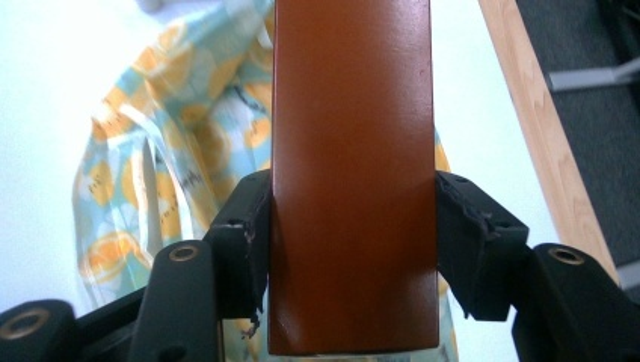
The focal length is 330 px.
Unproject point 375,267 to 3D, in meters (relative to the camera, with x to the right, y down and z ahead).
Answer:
(0.014, 0.022, 0.081)

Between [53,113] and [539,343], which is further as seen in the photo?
[53,113]

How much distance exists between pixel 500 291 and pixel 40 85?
30.4cm

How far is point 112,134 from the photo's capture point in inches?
9.16

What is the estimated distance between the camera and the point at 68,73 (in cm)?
23.9

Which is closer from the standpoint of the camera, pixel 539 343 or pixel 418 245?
pixel 539 343

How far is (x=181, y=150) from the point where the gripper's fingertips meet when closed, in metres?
0.11

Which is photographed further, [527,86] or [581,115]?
[581,115]

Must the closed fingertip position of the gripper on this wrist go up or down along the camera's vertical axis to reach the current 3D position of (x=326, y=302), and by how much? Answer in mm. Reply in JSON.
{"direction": "down", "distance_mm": 23}

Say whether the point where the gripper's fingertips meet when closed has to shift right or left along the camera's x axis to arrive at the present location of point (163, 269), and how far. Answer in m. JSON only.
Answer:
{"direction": "left", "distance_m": 0.037}

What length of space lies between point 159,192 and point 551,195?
0.39 meters

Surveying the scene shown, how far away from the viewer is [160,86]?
7.39 inches

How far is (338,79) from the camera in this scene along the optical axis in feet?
0.28

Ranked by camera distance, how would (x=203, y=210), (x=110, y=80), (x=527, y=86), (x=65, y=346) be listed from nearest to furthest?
(x=65, y=346) → (x=203, y=210) → (x=110, y=80) → (x=527, y=86)

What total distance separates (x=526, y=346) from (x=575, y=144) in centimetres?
144.3

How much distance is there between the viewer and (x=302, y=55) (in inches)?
3.40

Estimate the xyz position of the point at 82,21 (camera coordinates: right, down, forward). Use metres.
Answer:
(-0.181, -0.121, 0.249)

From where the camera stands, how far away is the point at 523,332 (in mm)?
66

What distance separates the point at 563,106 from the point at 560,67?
163mm

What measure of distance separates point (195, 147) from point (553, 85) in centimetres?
138.6

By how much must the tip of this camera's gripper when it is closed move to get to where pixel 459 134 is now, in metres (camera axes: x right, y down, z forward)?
(0.130, -0.052, 0.213)

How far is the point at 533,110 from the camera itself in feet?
1.26

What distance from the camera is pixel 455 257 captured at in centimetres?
7.7

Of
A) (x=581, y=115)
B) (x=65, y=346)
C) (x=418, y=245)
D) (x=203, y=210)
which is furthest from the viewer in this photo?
(x=581, y=115)

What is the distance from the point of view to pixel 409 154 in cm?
8.6

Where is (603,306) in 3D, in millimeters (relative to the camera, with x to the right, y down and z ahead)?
(45, 20, 51)
